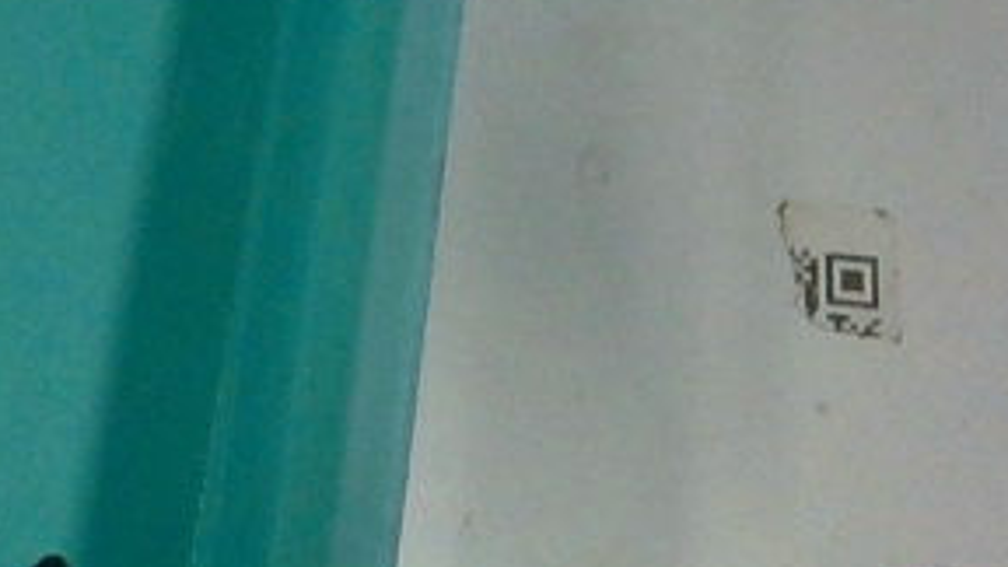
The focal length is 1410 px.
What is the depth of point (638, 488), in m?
0.181
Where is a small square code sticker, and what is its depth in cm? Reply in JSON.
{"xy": [845, 253], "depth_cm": 19.4}
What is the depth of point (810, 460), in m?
0.184
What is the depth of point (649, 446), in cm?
18.2
